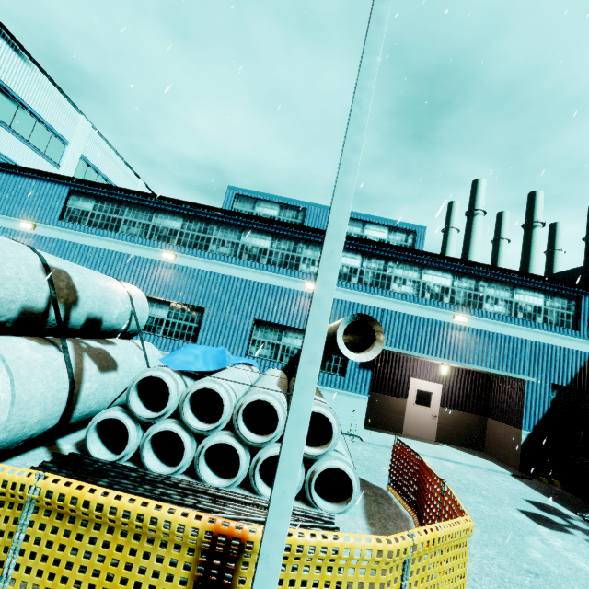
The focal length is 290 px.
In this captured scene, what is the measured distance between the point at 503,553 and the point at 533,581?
0.63 metres

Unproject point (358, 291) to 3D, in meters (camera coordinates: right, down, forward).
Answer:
(2.62, -0.13, 12.07)

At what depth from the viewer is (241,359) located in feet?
33.1

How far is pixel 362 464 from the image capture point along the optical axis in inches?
333

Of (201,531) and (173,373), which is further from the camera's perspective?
(173,373)

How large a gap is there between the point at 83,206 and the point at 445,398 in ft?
59.3

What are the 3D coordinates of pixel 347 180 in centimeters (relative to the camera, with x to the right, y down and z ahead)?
(48, -104, 268)

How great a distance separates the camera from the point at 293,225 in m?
12.3

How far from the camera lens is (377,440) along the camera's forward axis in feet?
36.5

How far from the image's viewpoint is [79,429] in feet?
22.2

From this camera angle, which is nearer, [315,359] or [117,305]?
[315,359]

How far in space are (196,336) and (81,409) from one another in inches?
230

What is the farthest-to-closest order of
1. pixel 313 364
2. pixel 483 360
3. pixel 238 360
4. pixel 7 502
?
1. pixel 483 360
2. pixel 238 360
3. pixel 7 502
4. pixel 313 364

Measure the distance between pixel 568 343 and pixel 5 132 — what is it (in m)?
29.0

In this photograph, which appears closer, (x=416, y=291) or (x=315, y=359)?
(x=315, y=359)

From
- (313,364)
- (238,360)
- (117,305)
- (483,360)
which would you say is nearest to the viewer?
(313,364)

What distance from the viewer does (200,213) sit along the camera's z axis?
41.0 feet

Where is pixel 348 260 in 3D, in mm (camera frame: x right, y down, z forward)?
(2272, -1418, 12430)

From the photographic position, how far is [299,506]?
18.1 ft

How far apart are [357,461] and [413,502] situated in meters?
2.75

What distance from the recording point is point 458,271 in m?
12.4

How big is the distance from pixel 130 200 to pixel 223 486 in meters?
11.8

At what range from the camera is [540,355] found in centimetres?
1177
